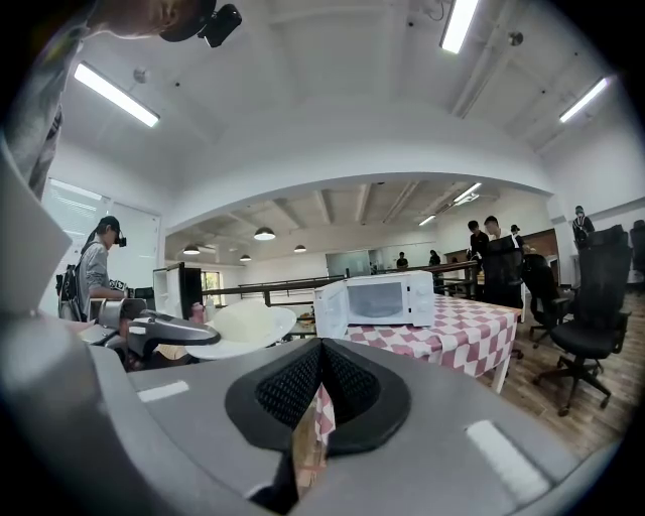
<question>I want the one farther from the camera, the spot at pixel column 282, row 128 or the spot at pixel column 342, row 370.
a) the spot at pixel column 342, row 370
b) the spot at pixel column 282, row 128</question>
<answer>b</answer>
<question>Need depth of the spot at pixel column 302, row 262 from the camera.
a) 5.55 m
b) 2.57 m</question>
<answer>a</answer>
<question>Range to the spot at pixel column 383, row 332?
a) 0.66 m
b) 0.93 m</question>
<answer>a</answer>
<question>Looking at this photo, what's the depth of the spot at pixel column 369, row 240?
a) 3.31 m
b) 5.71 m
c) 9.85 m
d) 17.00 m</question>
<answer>b</answer>
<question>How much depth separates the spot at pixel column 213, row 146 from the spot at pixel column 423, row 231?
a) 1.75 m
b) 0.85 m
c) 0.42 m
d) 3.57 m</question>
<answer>d</answer>
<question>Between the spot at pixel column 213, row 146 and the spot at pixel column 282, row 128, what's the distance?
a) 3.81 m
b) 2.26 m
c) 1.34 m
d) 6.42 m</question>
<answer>c</answer>
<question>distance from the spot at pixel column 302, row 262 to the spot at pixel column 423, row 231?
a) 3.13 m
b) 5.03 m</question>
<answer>b</answer>
